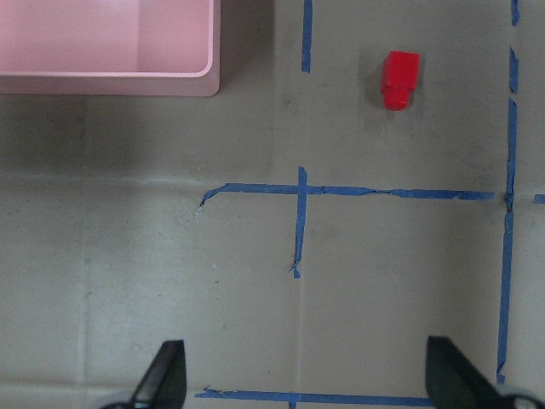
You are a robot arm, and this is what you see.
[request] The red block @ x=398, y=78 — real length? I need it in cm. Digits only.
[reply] 6.1
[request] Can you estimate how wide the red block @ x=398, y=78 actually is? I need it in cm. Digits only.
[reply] 3.6
